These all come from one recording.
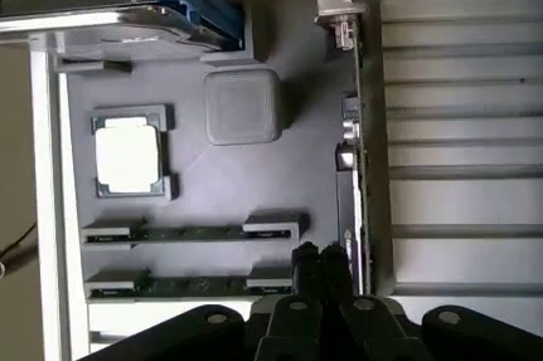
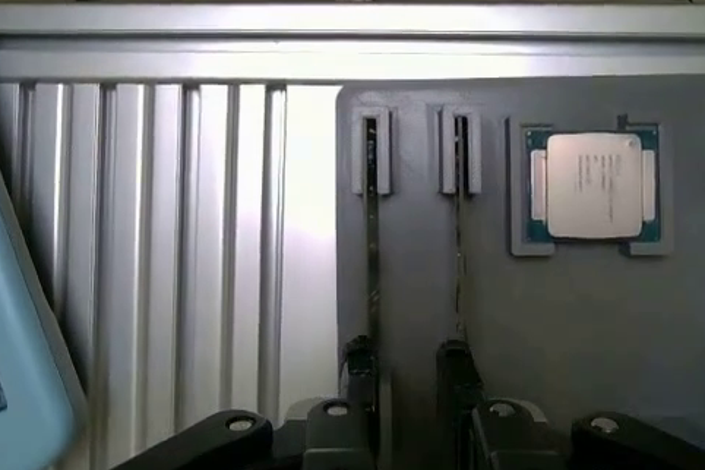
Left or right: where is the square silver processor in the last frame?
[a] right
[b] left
a
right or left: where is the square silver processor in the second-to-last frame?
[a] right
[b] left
b
